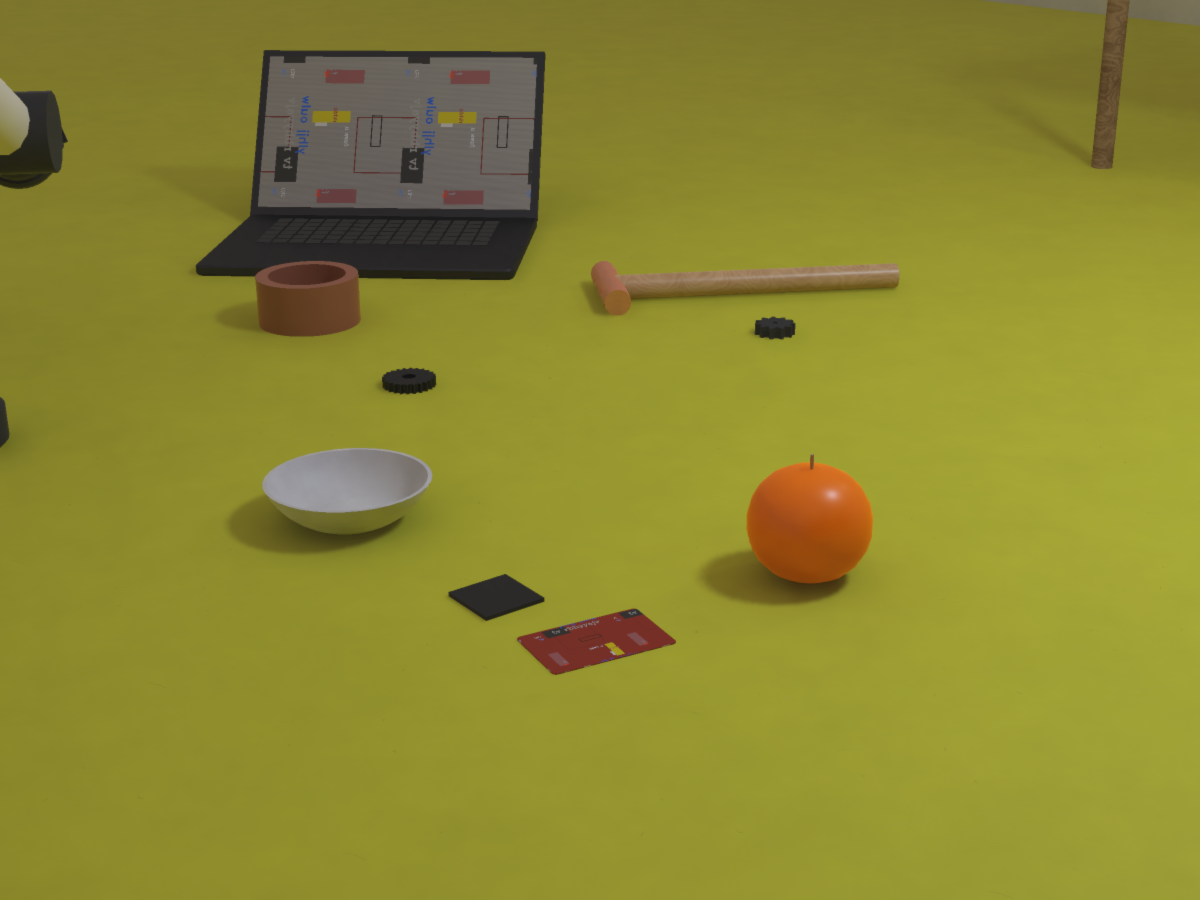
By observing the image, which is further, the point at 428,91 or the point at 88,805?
the point at 428,91

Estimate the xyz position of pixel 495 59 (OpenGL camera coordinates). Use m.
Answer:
(-0.127, 0.474, -2.087)

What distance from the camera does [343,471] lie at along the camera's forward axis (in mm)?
1287

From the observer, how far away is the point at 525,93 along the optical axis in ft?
6.808

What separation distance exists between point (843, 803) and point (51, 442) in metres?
0.782

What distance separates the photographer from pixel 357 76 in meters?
2.095

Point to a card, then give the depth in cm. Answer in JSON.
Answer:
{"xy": [595, 641], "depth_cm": 106.8}

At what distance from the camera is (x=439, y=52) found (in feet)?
6.872

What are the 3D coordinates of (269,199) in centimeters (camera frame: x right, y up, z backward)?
(-39.8, 30.2, -206.9)

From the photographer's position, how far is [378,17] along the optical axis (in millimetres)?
3830

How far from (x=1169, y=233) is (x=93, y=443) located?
1.258 meters

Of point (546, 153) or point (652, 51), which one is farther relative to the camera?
point (652, 51)

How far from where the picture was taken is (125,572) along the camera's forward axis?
116.7 centimetres

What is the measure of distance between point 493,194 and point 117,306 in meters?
0.497

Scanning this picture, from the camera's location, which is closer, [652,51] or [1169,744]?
[1169,744]

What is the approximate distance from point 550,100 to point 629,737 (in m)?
2.022

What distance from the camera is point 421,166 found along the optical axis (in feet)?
6.773

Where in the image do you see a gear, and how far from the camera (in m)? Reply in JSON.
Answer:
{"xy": [774, 328], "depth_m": 1.635}

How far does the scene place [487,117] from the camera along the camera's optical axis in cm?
207.2
